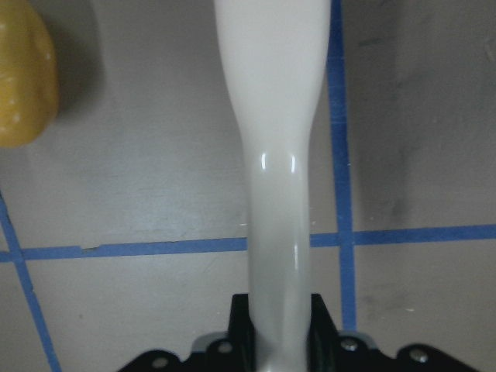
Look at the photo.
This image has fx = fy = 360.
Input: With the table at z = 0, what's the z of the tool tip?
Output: The drop is 0.084 meters.
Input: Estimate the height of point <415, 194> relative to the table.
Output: It's 0.000 meters up.
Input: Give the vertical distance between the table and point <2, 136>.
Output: It's 0.046 meters up.
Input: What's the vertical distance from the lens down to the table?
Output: The camera is at 0.219 meters.
